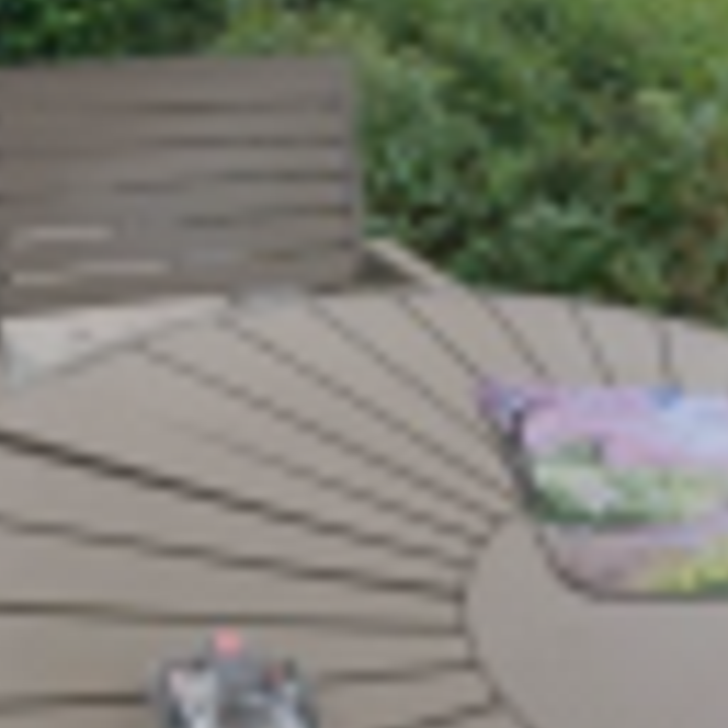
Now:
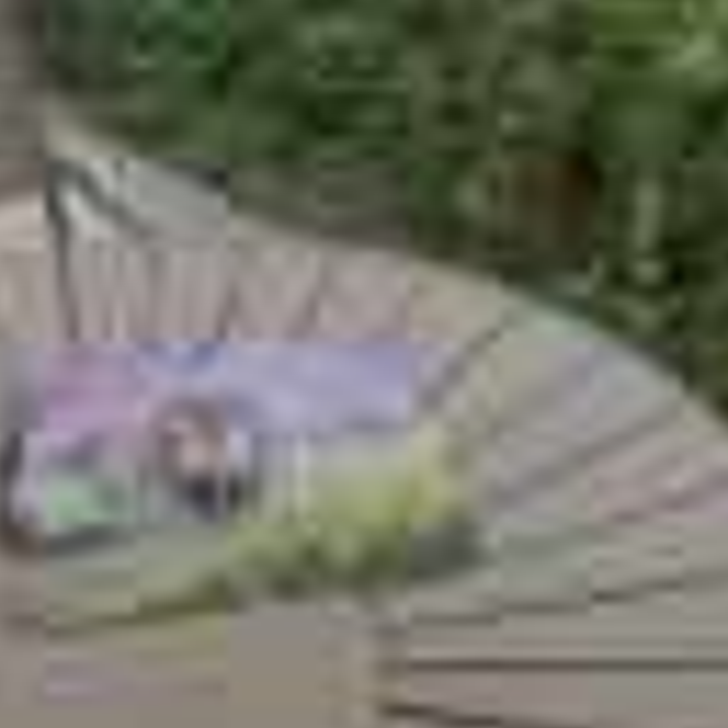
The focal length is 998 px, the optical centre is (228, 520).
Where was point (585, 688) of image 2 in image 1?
out of view
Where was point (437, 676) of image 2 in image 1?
out of view
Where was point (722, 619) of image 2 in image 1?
out of view
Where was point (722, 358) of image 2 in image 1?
out of view
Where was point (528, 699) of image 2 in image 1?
out of view
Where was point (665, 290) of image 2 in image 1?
out of view
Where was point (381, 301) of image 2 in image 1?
out of view
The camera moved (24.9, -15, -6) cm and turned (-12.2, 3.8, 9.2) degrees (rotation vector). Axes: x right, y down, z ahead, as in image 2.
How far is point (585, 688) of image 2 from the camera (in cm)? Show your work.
Same point in image 1: out of view, so can't triangulate
Depth by eye ~ 48.4 cm
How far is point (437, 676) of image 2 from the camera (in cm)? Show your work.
Same point in image 1: out of view, so can't triangulate
Depth by eye ~ 49.6 cm
